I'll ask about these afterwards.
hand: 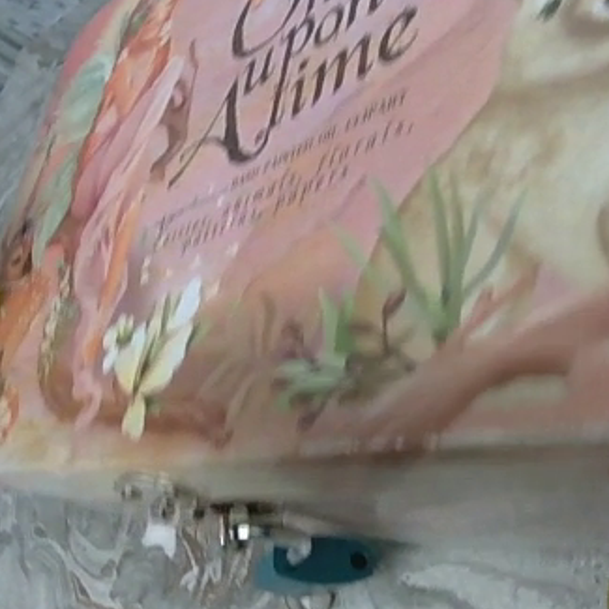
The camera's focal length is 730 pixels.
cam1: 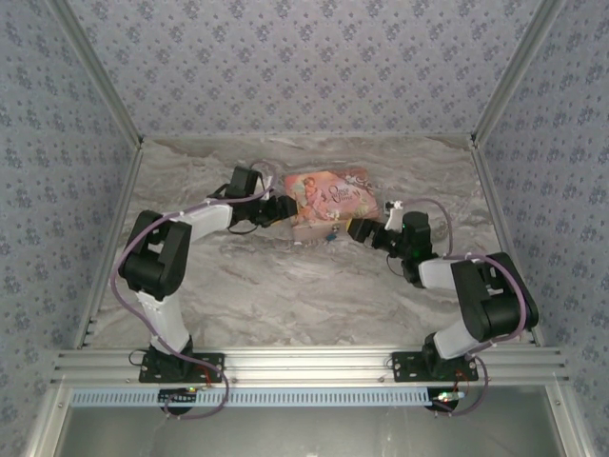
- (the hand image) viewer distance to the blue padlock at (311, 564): 17.4 centimetres
